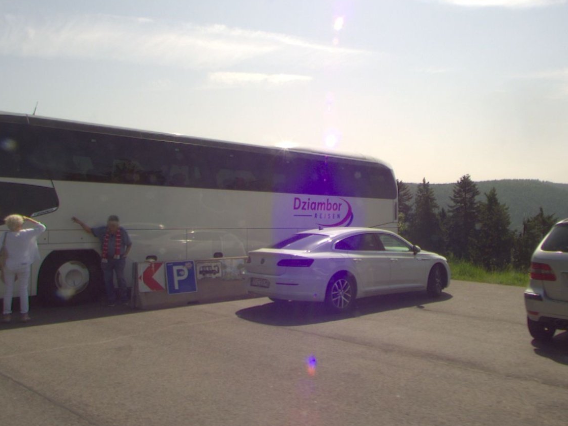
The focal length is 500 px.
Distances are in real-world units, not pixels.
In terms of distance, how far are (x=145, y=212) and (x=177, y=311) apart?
2.42 metres

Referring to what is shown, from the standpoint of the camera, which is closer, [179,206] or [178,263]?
[178,263]

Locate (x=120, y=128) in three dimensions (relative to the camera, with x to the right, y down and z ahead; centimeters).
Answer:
(-323, -161, 1023)

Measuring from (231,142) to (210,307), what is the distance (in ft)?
14.1

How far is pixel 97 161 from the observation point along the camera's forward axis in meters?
12.2

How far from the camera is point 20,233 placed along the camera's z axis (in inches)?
315

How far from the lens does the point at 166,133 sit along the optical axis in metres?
10.9

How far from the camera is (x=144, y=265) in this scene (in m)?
9.22

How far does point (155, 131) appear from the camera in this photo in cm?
1079

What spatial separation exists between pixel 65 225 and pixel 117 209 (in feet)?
3.28

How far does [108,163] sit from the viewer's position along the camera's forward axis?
12354 millimetres

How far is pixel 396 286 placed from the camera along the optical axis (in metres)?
9.36

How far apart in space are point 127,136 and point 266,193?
3.61m

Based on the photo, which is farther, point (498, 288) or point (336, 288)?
point (498, 288)

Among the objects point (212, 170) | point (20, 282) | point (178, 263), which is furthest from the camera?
point (212, 170)

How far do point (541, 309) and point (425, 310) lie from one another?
3.00m

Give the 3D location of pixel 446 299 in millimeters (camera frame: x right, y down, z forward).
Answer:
(3361, 1714, 10094)

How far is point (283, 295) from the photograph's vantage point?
8.08 m

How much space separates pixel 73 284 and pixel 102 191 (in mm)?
1754

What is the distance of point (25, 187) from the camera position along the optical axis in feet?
29.5

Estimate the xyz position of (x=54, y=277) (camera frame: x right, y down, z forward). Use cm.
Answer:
(-413, 113, 931)

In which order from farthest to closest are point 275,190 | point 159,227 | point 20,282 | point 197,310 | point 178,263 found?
point 275,190 > point 159,227 > point 178,263 > point 197,310 > point 20,282
